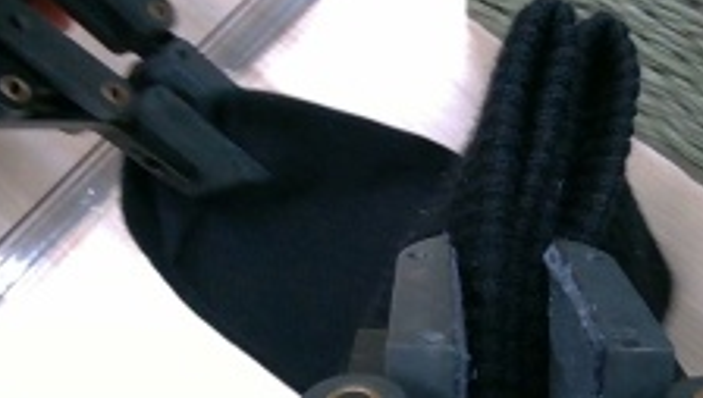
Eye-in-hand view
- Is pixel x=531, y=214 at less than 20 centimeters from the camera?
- Yep.
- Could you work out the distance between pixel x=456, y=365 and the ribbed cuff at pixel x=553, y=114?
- Close to 4.1 centimeters.
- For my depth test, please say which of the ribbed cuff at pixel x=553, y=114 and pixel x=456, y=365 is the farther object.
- The ribbed cuff at pixel x=553, y=114 is the more distant one.
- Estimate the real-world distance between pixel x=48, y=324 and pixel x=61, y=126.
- About 7.8 centimeters.
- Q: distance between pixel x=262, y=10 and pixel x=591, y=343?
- ~19.3 centimeters
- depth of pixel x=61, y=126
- That's 16.7 centimeters.
